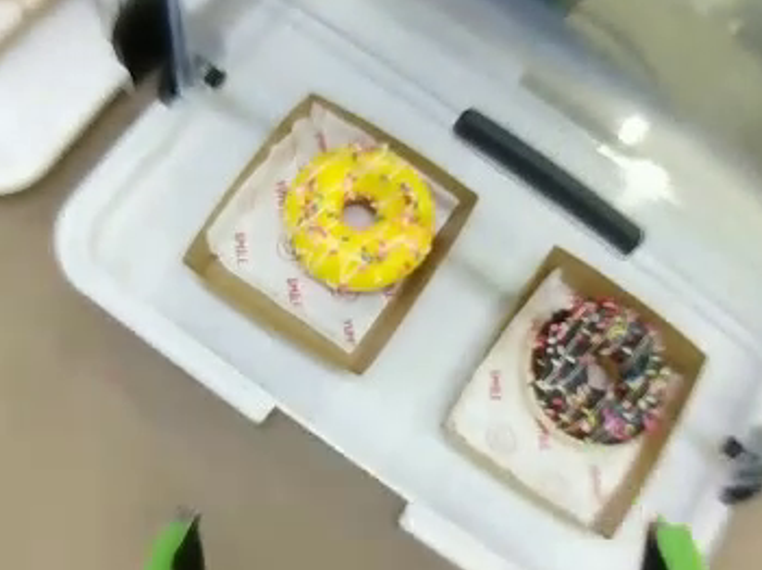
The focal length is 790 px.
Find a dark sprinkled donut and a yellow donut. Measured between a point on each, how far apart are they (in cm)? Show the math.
Dark sprinkled donut: pixel (604, 381), depth ≈ 47.6 cm
Yellow donut: pixel (347, 257), depth ≈ 46.8 cm
Difference in the image plane ≈ 17.6 cm
Depth difference = 47.6 - 46.8 = 0.8 cm
Distance = sqrt(difference in the image plane^2 + depth difference^2) = sqrt(17.6^2 + 0.8^2) = 17.6 cm
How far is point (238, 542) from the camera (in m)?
0.456
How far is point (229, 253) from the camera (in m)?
0.485
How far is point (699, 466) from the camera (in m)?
0.490
